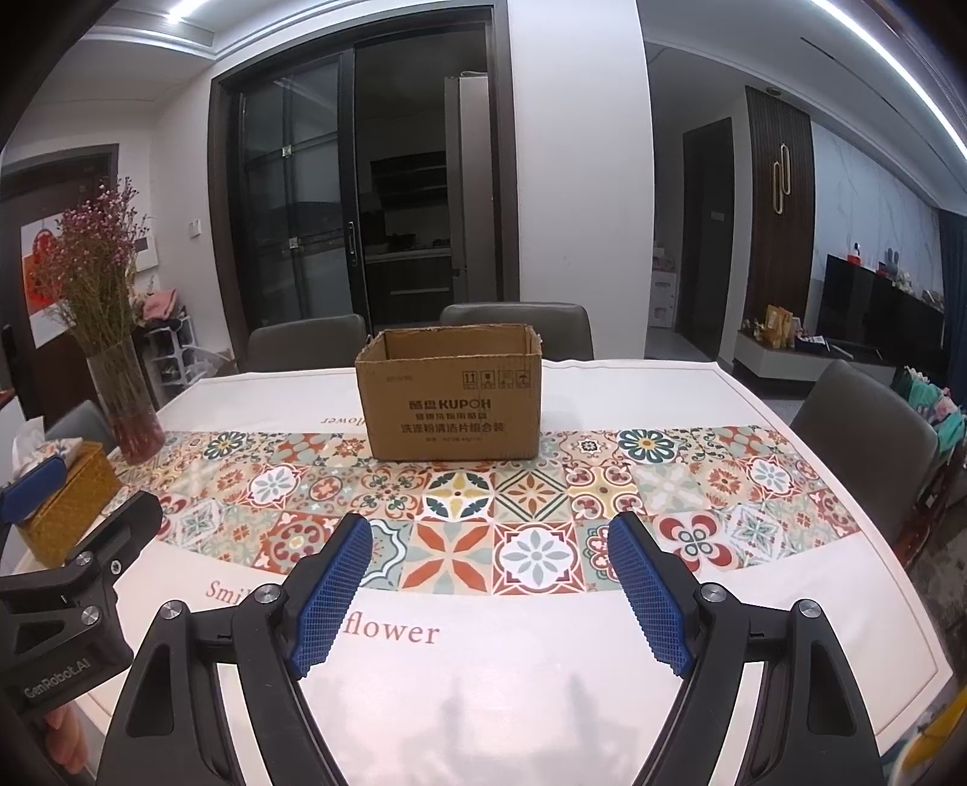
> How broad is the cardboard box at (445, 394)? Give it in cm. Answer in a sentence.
I'd put it at 22.8 cm.
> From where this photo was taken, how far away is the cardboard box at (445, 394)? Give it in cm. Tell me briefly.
Around 45.6 cm.
